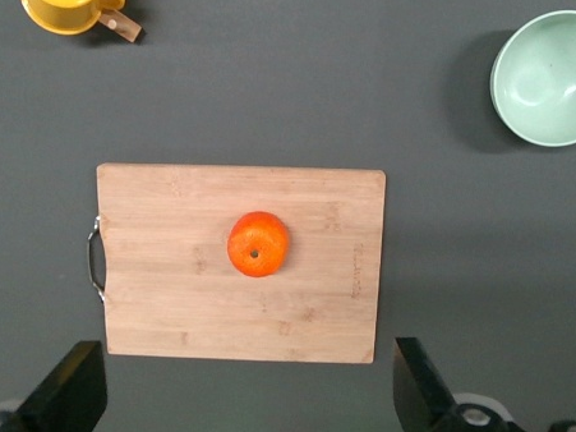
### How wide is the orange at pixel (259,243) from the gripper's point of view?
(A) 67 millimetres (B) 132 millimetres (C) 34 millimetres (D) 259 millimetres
(A)

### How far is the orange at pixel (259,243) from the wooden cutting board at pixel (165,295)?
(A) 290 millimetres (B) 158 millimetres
(B)

